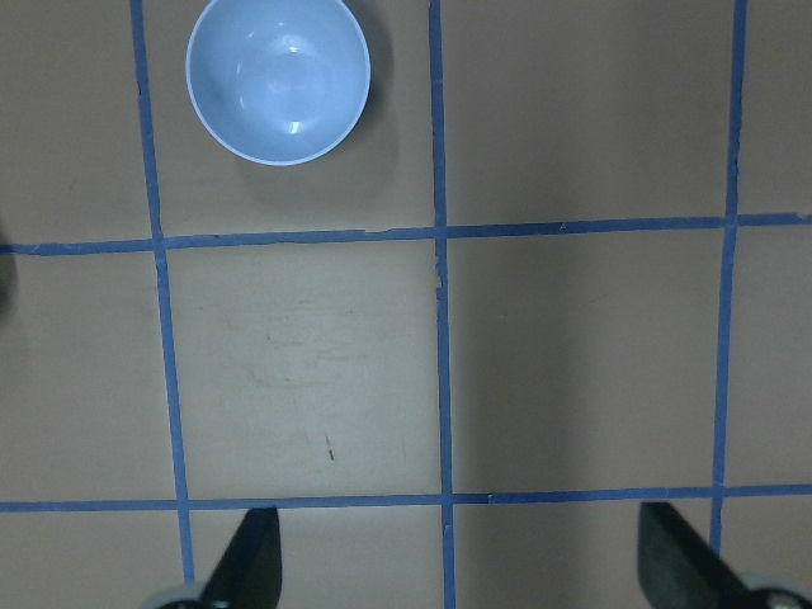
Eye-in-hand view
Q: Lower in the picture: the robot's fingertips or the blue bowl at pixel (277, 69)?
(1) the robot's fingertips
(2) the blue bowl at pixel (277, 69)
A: (1) the robot's fingertips
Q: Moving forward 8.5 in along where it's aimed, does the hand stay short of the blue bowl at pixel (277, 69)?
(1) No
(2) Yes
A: (2) Yes
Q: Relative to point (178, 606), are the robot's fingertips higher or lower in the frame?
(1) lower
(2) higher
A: (2) higher
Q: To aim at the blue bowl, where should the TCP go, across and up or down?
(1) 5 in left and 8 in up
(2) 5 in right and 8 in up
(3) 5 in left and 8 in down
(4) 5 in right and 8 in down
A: (1) 5 in left and 8 in up
